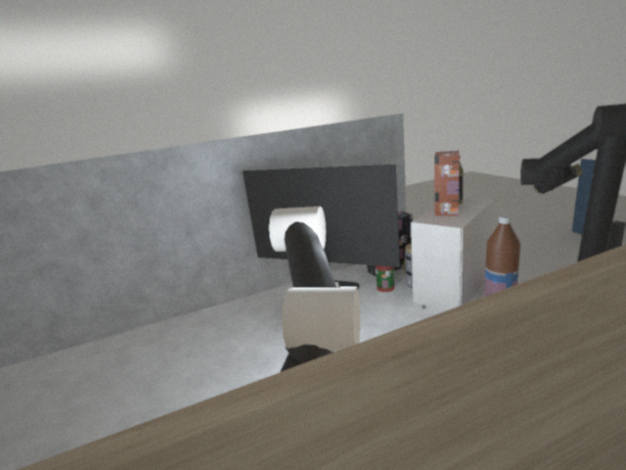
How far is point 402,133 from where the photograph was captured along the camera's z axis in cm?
172.6

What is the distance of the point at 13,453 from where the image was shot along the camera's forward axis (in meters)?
0.860

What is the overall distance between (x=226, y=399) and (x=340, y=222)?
1100 millimetres

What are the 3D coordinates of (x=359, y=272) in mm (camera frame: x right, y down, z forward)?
(189, 153, 1533)

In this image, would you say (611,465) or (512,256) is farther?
(512,256)

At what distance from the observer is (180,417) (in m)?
0.187

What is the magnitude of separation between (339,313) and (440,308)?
740mm

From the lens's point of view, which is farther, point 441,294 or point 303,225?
point 441,294

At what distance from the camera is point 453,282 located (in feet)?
3.794

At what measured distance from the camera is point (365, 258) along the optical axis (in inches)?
50.79

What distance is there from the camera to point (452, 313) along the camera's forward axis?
244 mm

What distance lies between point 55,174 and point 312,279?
3.513 feet

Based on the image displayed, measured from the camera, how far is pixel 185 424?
18.2 centimetres

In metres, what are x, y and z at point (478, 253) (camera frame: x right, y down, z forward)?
(0.548, 0.060, 1.244)

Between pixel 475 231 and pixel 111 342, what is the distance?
1245mm

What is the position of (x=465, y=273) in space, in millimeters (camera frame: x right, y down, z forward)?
(469, 119, 1160)

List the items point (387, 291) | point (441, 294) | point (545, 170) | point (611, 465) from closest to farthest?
point (611, 465) < point (545, 170) < point (441, 294) < point (387, 291)

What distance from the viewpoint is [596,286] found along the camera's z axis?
273 mm

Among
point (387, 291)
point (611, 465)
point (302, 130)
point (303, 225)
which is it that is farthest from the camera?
point (302, 130)

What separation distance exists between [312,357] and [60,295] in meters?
1.180

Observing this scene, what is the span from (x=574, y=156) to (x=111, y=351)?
1430mm

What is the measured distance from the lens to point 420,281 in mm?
1232
